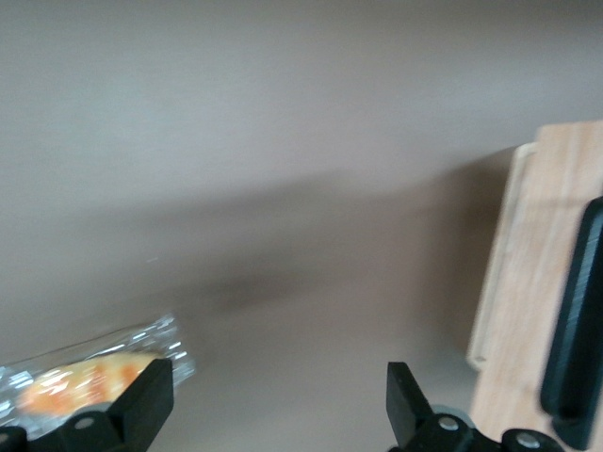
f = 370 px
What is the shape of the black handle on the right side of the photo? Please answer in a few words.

Elongated, with rounded ends

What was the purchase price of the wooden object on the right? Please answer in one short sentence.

The price of the wooden object cannot be determined from the photo.

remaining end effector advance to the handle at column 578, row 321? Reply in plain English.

12.9cm in the pointing direction.

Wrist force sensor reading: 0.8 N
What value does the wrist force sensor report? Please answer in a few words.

0.8 N

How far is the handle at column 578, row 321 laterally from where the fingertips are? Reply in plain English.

It comes to 23.9cm to the right.

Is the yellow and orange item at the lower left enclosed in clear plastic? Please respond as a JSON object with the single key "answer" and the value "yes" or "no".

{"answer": "yes"}

